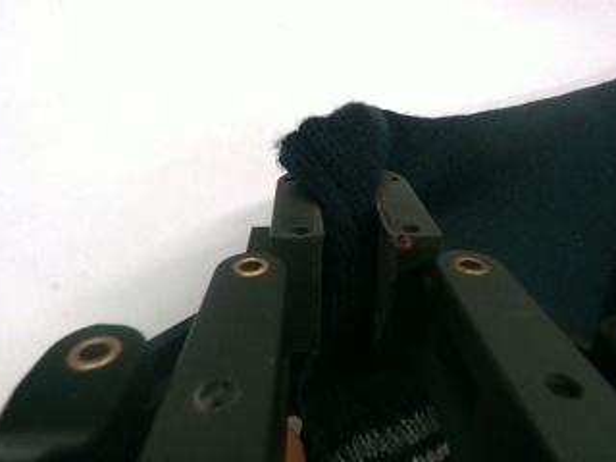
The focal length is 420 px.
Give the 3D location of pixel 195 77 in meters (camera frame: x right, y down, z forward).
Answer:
(-0.058, -0.079, 0.216)

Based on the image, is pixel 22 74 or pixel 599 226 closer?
pixel 599 226

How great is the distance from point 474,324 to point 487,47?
0.245 metres

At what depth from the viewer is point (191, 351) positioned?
0.059 metres

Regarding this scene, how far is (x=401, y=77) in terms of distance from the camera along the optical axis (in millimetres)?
230

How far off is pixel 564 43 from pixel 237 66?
21.0cm

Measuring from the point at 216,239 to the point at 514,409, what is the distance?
0.128 meters

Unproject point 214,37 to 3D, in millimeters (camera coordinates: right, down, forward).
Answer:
(-53, -110, 238)

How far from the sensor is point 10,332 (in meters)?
0.138

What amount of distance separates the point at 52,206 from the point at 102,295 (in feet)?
0.154

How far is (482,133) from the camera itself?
0.170 m

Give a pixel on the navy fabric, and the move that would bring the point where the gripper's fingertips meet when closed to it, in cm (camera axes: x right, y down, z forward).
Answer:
(534,193), offset (8.8, -1.1, 6.6)

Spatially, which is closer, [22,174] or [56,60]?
[22,174]

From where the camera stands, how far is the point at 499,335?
0.201ft

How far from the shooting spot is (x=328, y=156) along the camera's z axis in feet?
0.351

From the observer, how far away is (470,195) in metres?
0.167

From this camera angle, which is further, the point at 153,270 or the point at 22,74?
the point at 22,74

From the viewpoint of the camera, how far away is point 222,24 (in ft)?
0.805
